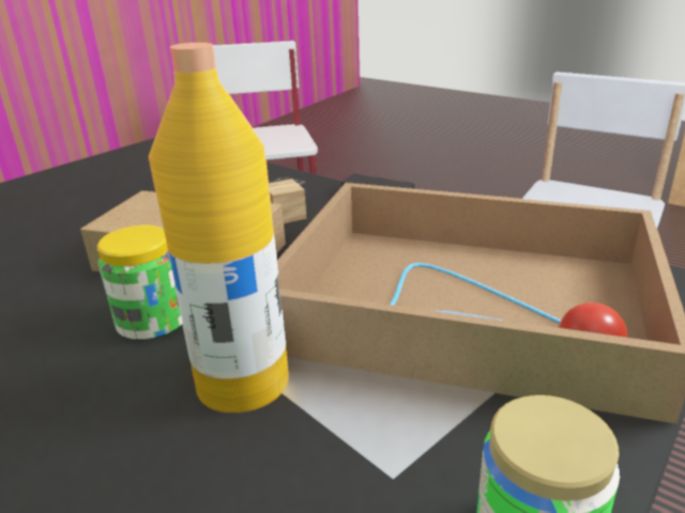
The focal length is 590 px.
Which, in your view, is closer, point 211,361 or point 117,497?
point 117,497

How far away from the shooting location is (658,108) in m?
1.842

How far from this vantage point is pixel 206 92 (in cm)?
43.1

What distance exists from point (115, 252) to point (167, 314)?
87 millimetres

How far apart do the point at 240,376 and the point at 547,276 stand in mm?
408

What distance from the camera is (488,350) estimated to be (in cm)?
52.5

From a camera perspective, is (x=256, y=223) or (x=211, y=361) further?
(x=211, y=361)

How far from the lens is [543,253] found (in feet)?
2.535

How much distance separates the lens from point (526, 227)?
0.763m

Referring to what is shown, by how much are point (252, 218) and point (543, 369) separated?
287 mm

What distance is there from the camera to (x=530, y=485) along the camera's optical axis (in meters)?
0.335

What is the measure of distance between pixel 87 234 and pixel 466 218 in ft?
1.607

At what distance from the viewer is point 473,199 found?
76.9cm

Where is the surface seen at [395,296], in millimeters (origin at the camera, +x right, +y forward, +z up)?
(62, 687, -47)

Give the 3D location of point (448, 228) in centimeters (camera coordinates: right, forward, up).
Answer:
(14.6, 79.9, 3.9)

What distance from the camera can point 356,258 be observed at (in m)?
0.784

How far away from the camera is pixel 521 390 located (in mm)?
534

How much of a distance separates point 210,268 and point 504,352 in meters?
0.266

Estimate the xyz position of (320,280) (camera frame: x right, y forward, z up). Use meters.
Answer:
(-0.027, 0.736, -0.030)

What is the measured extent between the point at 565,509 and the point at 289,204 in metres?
0.631
